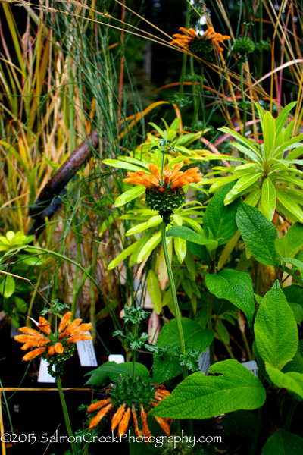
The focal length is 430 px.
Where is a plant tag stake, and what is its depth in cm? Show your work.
Position in the image: (86, 353)
Endpoints: (85, 332), (89, 365)
Span in pixels = sqrt((89 - 85)^2 + (365 - 332)^2) = 33 px
Physical span: about 5.2 cm
Distance from the camera = focal length * physical span / span in pixels = 430 * 5.2 / 33 = 67.8 cm
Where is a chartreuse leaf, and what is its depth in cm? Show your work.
Position in the image: (213, 393)
Endpoints: (150, 413), (259, 381)
Span in pixels = sqrt((259 - 150)^2 + (413 - 381)^2) = 114 px
Physical span: about 10.1 cm
Distance from the camera = focal length * physical span / span in pixels = 430 * 10.1 / 114 = 38.1 cm
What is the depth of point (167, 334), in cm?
47.3
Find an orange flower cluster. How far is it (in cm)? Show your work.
Position in the image: (126, 415)
Endpoints: (88, 412), (170, 418)
Span in pixels = sqrt((170 - 88)^2 + (418 - 412)^2) = 82 px
Physical span: about 7.7 cm
Distance from the camera = focal length * physical span / span in pixels = 430 * 7.7 / 82 = 40.4 cm
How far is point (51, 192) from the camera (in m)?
0.715
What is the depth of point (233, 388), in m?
0.386
